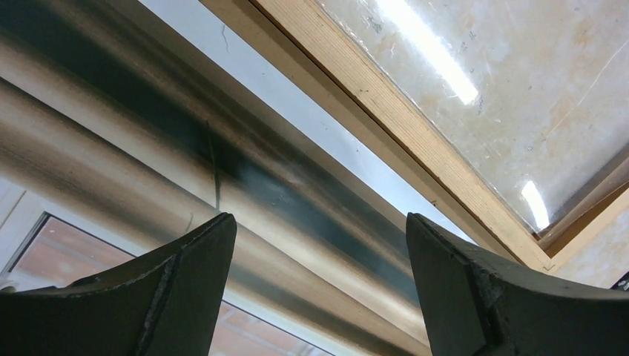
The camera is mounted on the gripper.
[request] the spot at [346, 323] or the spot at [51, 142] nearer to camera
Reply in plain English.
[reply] The spot at [51, 142] is nearer the lens.
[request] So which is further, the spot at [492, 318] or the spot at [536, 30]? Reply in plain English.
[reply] The farther one is the spot at [536, 30].
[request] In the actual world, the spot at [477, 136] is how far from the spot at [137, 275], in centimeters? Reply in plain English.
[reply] The distance is about 19.6 cm.
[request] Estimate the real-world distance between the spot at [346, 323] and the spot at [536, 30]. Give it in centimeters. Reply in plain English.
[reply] My estimate is 22.2 cm.
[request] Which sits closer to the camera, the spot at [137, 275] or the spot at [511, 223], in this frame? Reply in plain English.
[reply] That's the spot at [137, 275].
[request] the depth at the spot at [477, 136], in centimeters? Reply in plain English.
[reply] About 20.1 cm from the camera.
